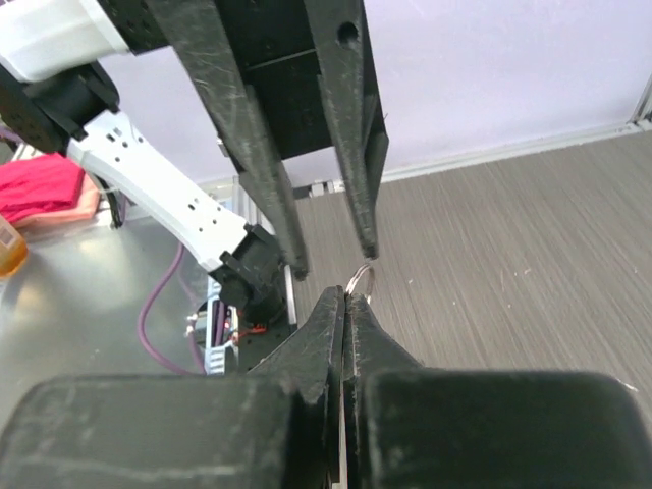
Query: Tell me the distance from the viewpoint to pixel (152,123). Measure in meters. Just the number.
Result: 0.74
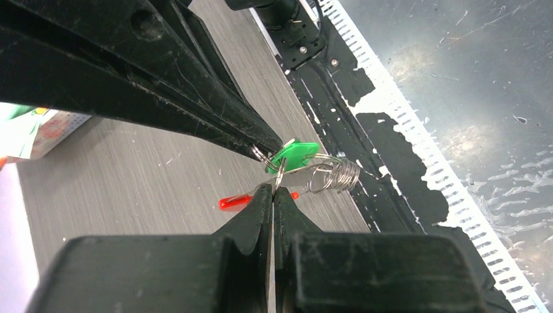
Query: Tell me the distance from the viewpoint to pixel (199,129). Measure in meters. Just the number.
Result: 0.11
